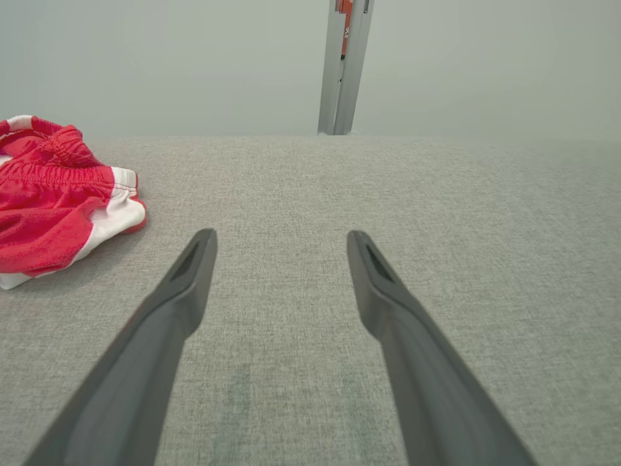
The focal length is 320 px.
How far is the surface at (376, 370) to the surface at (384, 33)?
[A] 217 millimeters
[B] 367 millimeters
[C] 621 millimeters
C
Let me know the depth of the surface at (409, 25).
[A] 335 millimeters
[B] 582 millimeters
B
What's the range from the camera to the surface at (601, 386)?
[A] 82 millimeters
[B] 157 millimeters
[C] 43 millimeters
B
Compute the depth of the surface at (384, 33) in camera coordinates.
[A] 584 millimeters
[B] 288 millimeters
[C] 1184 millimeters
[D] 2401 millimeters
A
